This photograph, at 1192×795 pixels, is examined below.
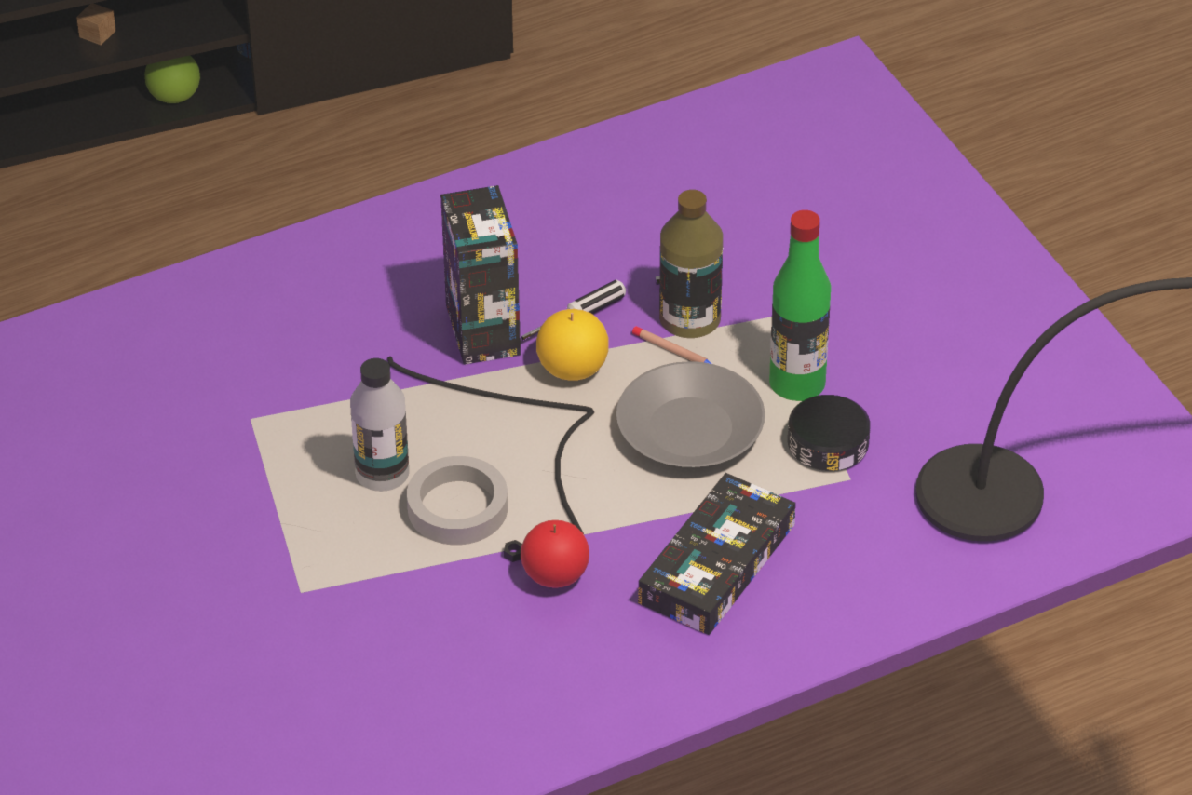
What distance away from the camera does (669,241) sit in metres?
3.74

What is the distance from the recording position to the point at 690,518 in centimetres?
358.4

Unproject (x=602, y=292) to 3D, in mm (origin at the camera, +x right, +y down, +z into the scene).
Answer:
(7, -113, 3840)

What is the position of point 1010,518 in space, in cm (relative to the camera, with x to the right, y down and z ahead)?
(42.1, 12.3, 360.5)

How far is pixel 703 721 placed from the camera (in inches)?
135.54

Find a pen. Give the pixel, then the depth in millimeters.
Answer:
(669, 345), 3799 millimeters

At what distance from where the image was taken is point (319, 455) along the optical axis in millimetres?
3698

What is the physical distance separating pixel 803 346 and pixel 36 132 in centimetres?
204.1

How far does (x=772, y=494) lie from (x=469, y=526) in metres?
0.31

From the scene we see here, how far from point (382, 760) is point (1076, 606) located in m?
1.57

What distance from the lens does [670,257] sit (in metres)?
3.75

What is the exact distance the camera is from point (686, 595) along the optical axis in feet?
11.52

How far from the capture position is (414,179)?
534.4 cm

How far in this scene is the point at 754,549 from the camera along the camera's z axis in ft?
11.66

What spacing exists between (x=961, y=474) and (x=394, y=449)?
582 mm

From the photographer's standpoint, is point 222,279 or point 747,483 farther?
point 222,279
